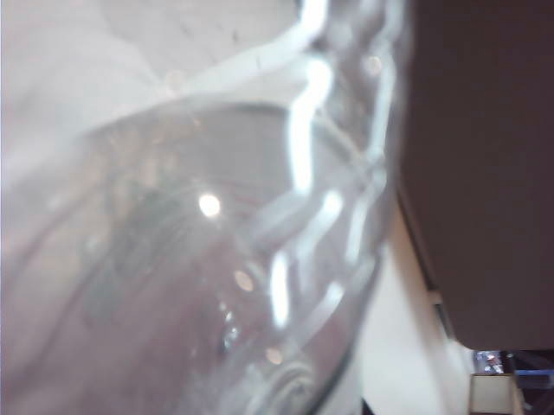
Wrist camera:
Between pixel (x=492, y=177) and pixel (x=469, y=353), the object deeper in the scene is pixel (x=469, y=353).
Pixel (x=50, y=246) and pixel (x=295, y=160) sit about 22.1 centimetres from each other.
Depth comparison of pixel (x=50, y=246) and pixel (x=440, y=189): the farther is pixel (x=440, y=189).
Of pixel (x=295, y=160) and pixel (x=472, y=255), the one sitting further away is pixel (x=472, y=255).
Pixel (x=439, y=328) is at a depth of 62.0 centimetres.
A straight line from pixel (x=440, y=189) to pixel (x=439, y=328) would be 22.2 centimetres long.
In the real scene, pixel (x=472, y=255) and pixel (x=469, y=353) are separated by 28.9 centimetres, point to point.
